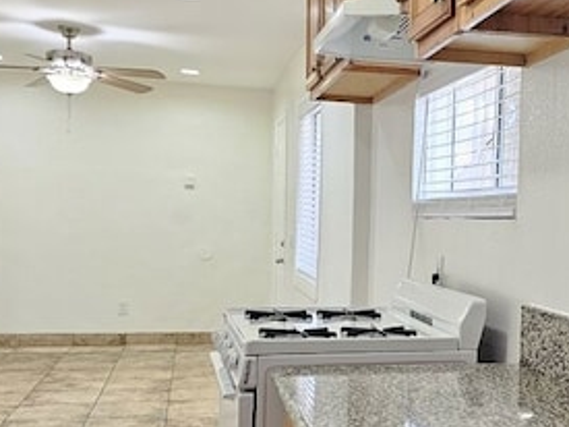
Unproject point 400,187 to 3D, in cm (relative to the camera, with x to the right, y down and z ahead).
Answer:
(48, -11, 340)

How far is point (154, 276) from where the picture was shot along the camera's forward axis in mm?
8000

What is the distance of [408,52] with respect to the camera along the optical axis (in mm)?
2686

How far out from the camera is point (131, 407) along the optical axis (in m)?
5.51

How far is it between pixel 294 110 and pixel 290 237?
0.96 metres

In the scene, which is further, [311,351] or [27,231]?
[27,231]

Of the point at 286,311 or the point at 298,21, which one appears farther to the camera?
the point at 298,21

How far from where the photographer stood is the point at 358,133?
12.9 ft

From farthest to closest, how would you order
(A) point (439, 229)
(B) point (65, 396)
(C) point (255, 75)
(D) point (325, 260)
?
(C) point (255, 75)
(B) point (65, 396)
(D) point (325, 260)
(A) point (439, 229)

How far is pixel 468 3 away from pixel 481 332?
0.99 metres

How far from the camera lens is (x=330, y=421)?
1524 mm

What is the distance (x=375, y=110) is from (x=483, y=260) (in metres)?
1.57

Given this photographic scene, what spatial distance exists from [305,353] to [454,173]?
3.04ft

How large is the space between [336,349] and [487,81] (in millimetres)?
943

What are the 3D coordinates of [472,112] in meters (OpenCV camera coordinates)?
(0.60, -0.32, 2.60)

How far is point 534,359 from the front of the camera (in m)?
1.97

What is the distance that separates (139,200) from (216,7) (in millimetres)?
3261

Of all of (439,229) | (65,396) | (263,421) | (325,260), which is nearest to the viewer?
(263,421)

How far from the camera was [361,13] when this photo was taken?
2160 millimetres

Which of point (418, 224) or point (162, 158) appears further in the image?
point (162, 158)

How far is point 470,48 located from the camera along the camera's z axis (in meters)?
2.03

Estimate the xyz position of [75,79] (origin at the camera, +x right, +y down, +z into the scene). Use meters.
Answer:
(-1.37, -0.89, 5.96)

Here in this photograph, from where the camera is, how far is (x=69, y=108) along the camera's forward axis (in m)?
7.93
